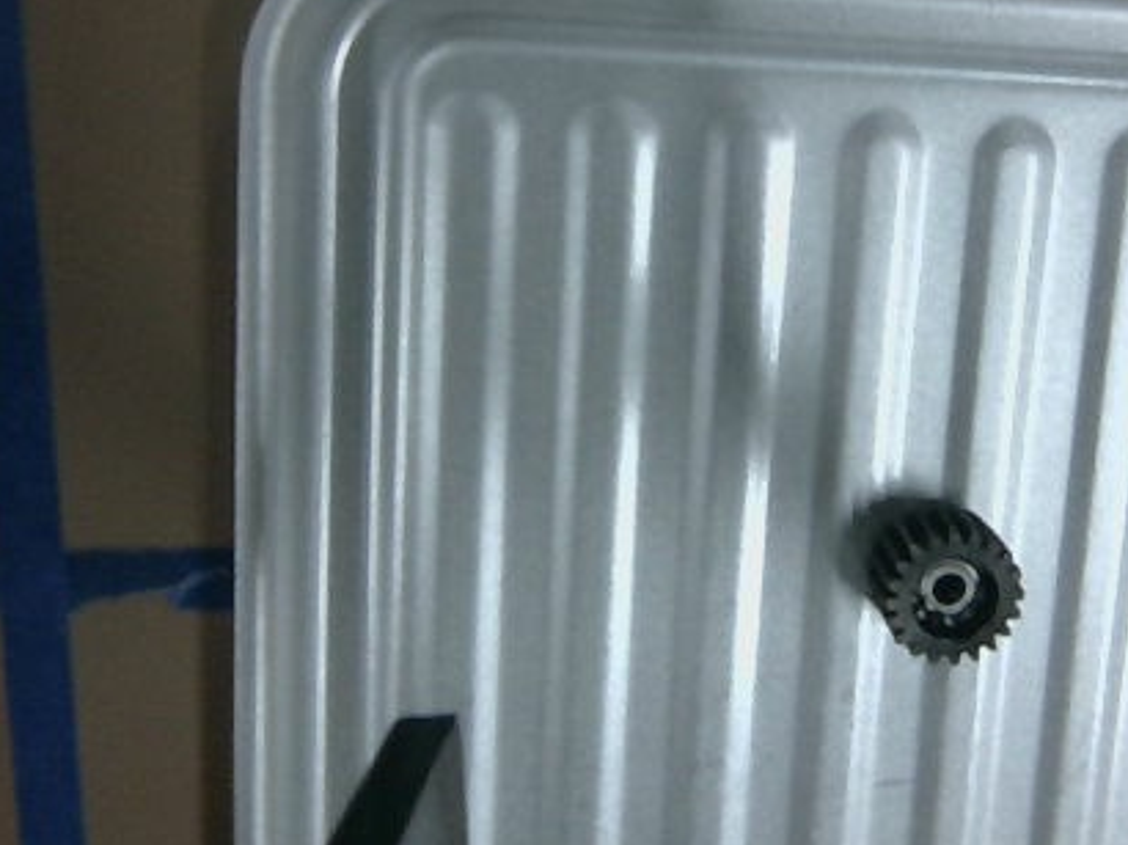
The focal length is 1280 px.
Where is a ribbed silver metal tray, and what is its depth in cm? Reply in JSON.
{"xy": [678, 229], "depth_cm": 19.1}
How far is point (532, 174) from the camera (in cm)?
18.8
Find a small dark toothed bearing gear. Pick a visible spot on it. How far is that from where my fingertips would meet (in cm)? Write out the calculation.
Where the fingertips would meet: at (817, 744), depth ≈ 16.0 cm
Small dark toothed bearing gear: at (947, 584), depth ≈ 19.7 cm
Ahead = object depth − fingertip depth = 19.7 − 16.0 = 3.7 cm
Right of the fingertips ≈ 2.3 cm
Down from the fingertips ≈ -1.1 cm
Total distance = √(ahead² + right² + down²) = √(3.7² + 2.3² + (-1.1)²) = 4.5 cm
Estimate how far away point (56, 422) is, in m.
0.19
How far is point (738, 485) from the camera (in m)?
0.20
